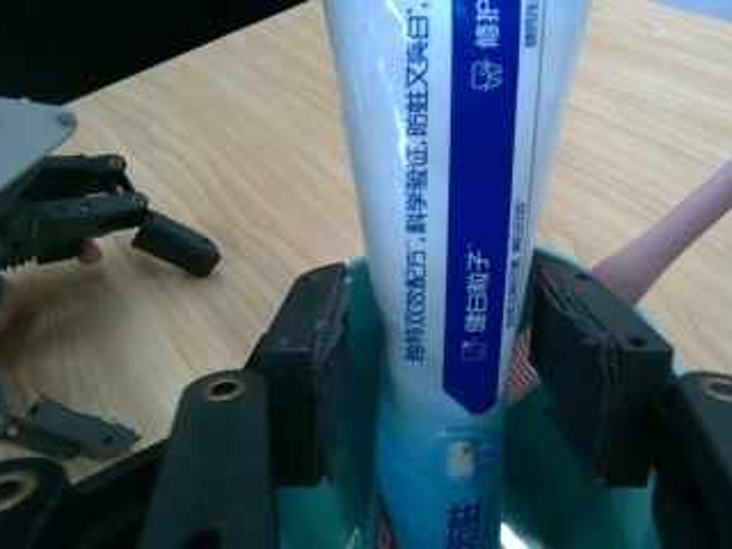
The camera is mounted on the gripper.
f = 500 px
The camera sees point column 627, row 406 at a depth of 70 mm.
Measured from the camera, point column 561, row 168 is 279 mm away.
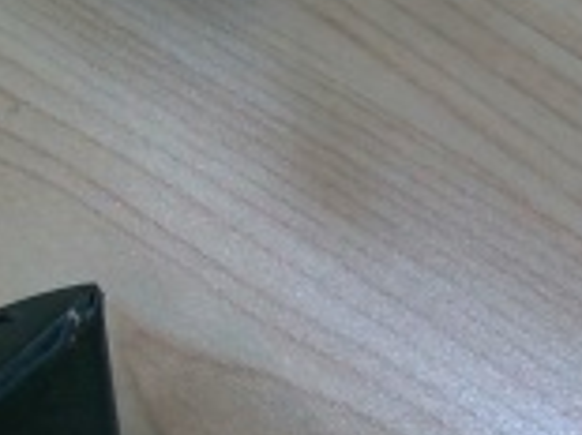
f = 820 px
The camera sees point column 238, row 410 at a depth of 101 mm.
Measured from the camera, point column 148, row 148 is 124 mm away.
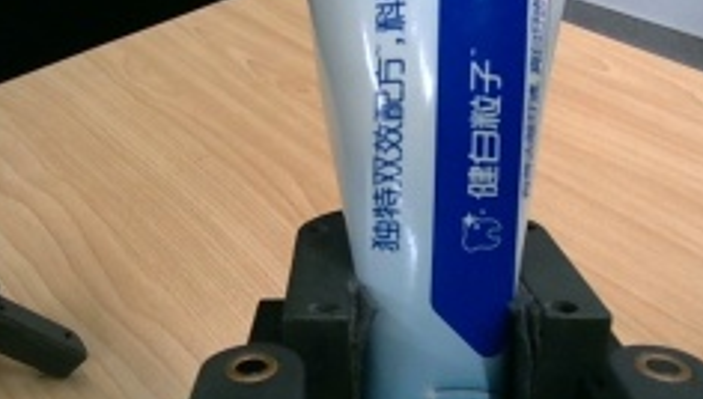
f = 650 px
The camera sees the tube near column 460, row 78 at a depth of 75 mm.
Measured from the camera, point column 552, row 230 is 318 mm away.
